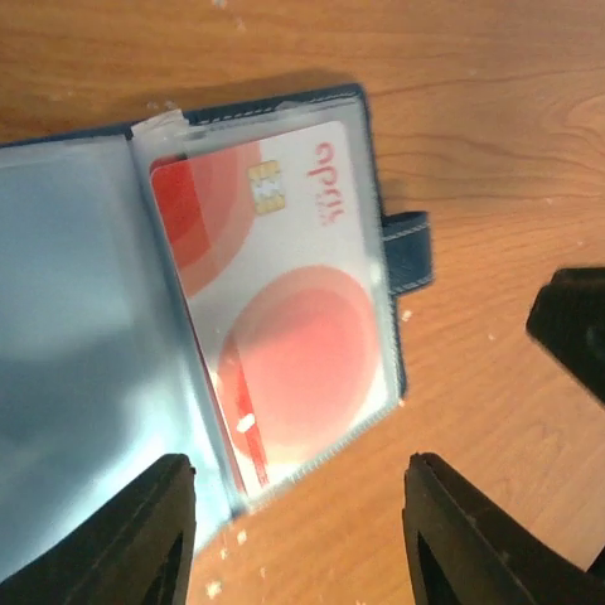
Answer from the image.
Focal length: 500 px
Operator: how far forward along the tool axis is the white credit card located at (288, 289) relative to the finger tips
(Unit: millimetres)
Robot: 41 mm
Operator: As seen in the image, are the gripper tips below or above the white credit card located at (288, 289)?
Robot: Below
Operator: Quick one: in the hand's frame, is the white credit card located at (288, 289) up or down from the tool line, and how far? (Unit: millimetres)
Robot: Up by 24 mm
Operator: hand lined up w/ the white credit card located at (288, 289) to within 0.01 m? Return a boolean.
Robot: False
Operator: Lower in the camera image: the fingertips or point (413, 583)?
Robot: Point (413, 583)
